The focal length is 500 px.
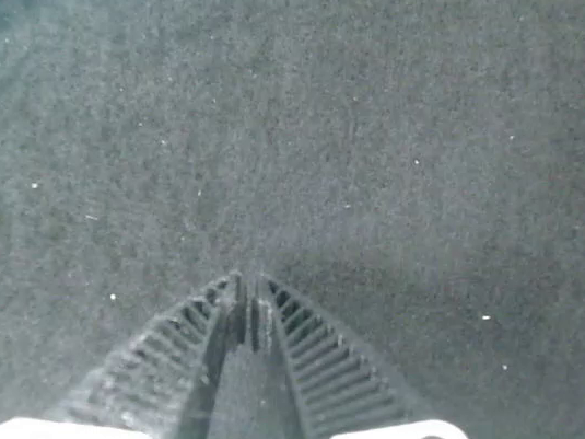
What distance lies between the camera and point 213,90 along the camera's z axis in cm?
15.5

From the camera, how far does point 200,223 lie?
0.15 metres

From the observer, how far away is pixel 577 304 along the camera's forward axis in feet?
0.48

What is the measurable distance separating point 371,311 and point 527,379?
0.05m

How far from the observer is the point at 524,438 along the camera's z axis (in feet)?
0.47

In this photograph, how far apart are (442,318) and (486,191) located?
0.04m

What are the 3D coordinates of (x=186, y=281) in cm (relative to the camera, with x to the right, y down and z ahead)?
(-3.2, 1.9, 15.1)

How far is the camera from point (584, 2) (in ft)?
0.50

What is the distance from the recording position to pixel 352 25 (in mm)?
154

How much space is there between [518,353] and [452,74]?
0.08 metres

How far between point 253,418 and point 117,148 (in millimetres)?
91

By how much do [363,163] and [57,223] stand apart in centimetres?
9.7

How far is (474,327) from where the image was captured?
14.5 cm

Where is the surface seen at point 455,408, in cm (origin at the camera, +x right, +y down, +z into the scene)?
(4.6, 5.4, 14.4)

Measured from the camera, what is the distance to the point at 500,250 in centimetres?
14.7

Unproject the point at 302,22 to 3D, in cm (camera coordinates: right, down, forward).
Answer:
(0.3, -6.1, 15.4)

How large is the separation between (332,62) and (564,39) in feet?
0.23

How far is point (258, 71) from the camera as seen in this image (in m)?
0.15
